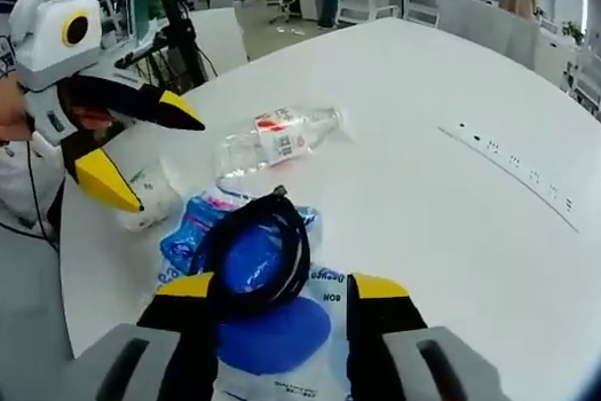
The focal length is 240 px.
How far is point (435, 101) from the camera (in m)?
0.330
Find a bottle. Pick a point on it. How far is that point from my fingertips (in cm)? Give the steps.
Where the fingertips would meet: at (296, 266), depth ≈ 12.8 cm
Bottle: at (283, 134), depth ≈ 25.7 cm
Forward = object depth − fingertip depth = 25.7 − 12.8 = 12.9 cm
Right of the fingertips ≈ -0.4 cm
Down from the fingertips ≈ -9.1 cm
Distance = √(forward² + right² + down²) = √(12.9² + (-0.4)² + (-9.1)²) = 15.8 cm
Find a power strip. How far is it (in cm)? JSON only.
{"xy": [474, 140], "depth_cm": 25.6}
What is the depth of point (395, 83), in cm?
38.4
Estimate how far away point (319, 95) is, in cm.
38.9
